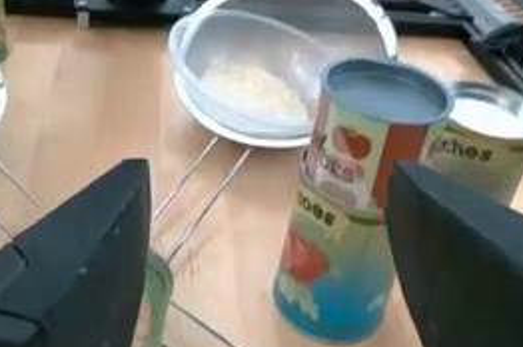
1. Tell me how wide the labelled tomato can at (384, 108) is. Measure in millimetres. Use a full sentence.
To fit around the labelled tomato can at (384, 108), the fingers should spread 56 millimetres.
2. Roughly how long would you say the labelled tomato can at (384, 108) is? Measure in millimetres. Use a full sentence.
The true length of the labelled tomato can at (384, 108), not its pixel size, is 81 millimetres.
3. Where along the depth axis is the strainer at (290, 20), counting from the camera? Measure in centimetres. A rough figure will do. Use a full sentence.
Along the camera's viewing axis, the strainer at (290, 20) is 59 centimetres out.
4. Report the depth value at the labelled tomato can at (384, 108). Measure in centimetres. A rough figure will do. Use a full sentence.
In camera coordinates, the labelled tomato can at (384, 108) has a depth of 31 centimetres.
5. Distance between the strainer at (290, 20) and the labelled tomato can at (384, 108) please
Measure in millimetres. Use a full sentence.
The strainer at (290, 20) and the labelled tomato can at (384, 108) sit about 292 millimetres from each other.
